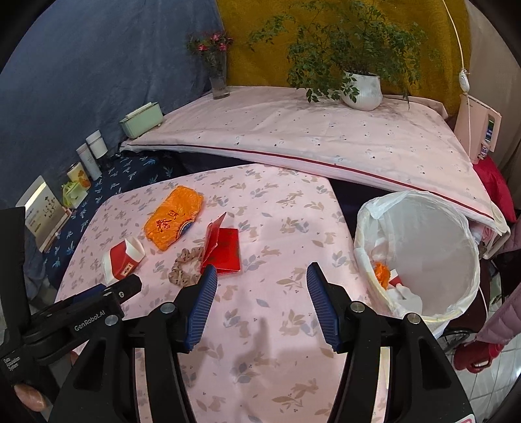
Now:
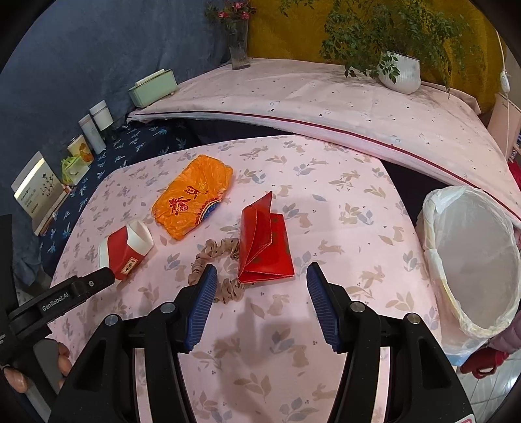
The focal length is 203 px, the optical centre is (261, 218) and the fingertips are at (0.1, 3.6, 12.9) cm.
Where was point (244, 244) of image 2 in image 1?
[205, 250]
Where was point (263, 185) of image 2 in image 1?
[225, 208]
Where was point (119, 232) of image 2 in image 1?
[119, 246]
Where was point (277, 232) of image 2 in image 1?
[231, 241]
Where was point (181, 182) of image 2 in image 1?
[165, 207]
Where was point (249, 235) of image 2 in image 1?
[210, 244]
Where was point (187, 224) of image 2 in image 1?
[169, 238]
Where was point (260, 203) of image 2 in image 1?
[216, 221]
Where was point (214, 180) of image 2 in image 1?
[189, 205]
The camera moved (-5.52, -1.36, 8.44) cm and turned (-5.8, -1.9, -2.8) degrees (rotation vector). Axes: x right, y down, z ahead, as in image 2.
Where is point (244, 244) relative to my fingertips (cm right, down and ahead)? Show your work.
Same point in image 1: (205, 250)
Lens distortion: too large to triangulate
Depth by eye ≈ 19.4 cm
Right of the camera = (x - centre x) · depth / focal length = (244 - 261) · 19.4 / 203 = -1.6 cm
Down from the camera = (y - centre y) · depth / focal length = (244 - 218) · 19.4 / 203 = 2.5 cm
Offset = (right, down, depth) - fingertips = (-1.6, 2.5, 19.4) - (0.1, 3.6, 12.9) = (-1.7, -1.1, 6.5) cm
Would closing now pinch that exact spot? no
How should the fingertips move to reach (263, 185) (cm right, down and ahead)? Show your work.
Same point in image 1: (225, 208)
Lens distortion: small
Corrected for the turn = (225, 208) rotated by (5.8, 1.9, 2.8) degrees = (233, 186)
Disparity in x = 233 - 263 = -30 px
Pixels from centre = 233 - 261 = -28 px
Depth = (focal length · move right - pixels from centre · move ahead) / disparity = (203 · (-5.52) - (-28) · 8.44) / (-30) = (-1120.56 - (-236.32)) / (-30) = -884.24 / (-30) = 29.5 cm
Right of the camera = (x - centre x) · depth / focal length = (263 - 261) · 29.5 / 203 = 0.3 cm
Down from the camera = (y - centre y) · depth / focal length = (185 - 218) · 29.5 / 203 = -4.8 cm
Offset = (right, down, depth) - fingertips = (0.3, -4.8, 29.5) - (0.1, 3.6, 12.9) = (0.2, -8.4, 16.6) cm
Would closing now pinch that exact spot? no
